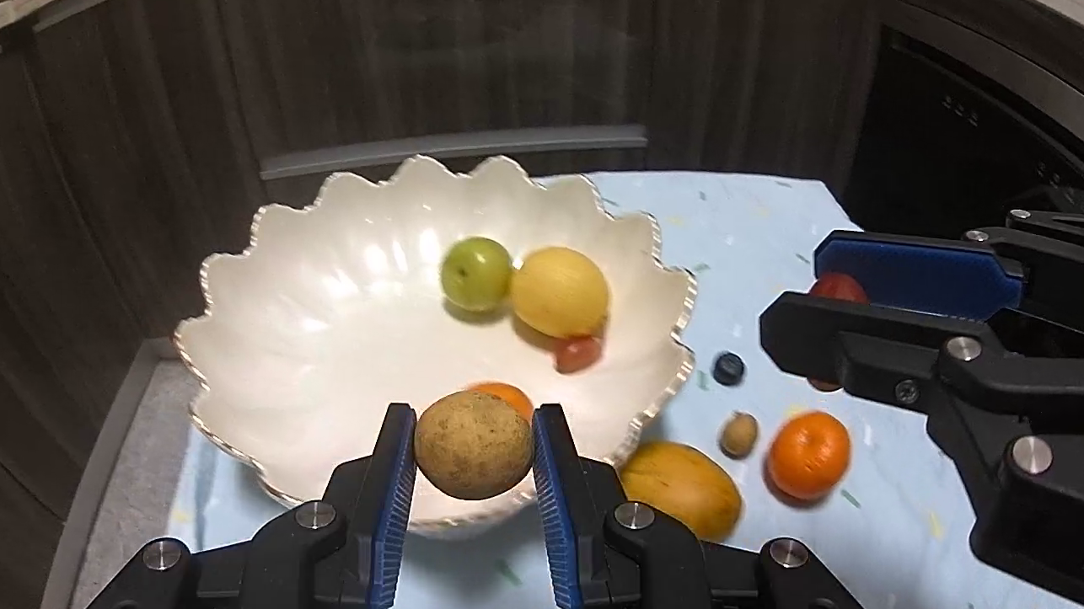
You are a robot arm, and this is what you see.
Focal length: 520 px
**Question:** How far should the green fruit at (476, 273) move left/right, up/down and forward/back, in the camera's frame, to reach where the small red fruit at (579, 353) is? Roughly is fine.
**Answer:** 2 in right / 2 in down / 1 in back

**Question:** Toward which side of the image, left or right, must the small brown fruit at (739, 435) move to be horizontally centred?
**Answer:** left

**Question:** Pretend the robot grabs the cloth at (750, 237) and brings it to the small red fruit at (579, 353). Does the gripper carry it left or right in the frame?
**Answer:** left

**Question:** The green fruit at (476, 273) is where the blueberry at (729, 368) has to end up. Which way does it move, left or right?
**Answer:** left

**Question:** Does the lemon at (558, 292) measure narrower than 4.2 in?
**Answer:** yes

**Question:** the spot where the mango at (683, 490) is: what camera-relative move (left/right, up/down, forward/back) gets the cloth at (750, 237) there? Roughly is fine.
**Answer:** 6 in left / 5 in down / 8 in back

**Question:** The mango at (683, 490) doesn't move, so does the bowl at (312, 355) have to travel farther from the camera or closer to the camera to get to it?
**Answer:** closer

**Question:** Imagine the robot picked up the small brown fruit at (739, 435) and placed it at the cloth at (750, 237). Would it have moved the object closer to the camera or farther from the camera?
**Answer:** farther

